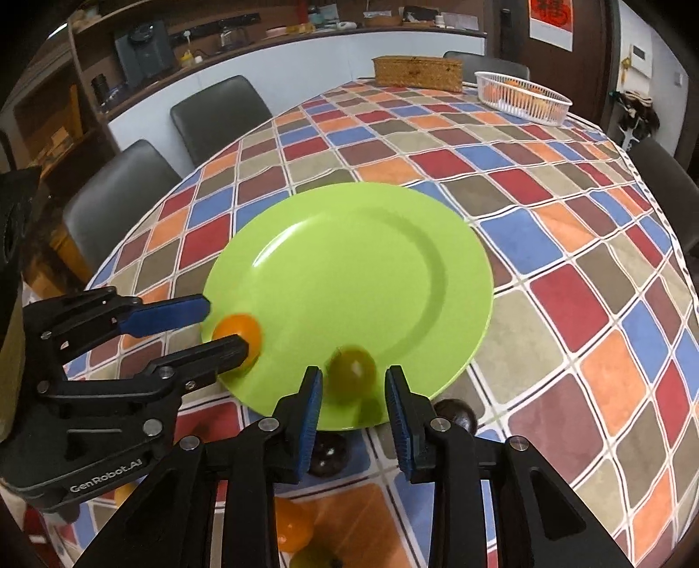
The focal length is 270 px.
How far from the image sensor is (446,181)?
0.266 meters

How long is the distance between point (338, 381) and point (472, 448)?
0.260ft

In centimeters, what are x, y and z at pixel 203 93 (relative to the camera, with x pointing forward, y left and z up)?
(63.4, 53.5, 74.0)

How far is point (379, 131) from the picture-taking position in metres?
0.366

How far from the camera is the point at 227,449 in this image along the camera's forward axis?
67mm

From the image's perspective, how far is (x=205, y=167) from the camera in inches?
15.91

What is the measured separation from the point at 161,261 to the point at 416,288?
286 mm

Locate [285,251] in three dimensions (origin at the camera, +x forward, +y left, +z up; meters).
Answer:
(0.223, 0.059, 0.042)

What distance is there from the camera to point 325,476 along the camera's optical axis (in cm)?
11.9

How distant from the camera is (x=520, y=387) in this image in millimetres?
141

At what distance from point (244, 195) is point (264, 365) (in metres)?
0.240

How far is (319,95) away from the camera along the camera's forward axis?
1.951ft

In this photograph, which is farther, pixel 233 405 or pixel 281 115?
pixel 281 115

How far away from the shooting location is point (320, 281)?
0.660 ft

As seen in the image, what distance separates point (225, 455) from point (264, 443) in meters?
0.014

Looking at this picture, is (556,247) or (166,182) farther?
(166,182)

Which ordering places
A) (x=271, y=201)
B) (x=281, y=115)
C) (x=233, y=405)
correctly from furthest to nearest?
1. (x=281, y=115)
2. (x=271, y=201)
3. (x=233, y=405)

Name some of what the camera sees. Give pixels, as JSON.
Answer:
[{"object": "dark round fruit", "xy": [455, 415]}]
